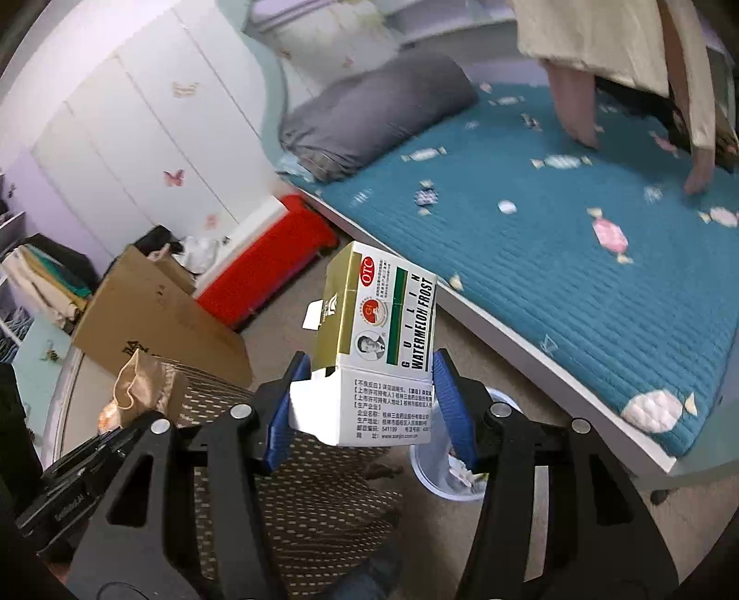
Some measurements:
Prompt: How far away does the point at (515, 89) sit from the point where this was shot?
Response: 1049 millimeters

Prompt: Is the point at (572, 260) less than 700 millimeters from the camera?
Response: yes

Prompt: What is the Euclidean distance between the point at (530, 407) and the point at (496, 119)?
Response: 1042 millimeters

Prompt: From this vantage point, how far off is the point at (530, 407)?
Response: 670 millimeters

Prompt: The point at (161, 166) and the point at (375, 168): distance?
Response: 1212 millimeters

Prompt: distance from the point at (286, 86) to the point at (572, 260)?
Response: 1634 millimeters

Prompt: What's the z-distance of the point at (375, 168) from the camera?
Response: 1045 millimeters

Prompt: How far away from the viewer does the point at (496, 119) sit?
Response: 915 millimeters

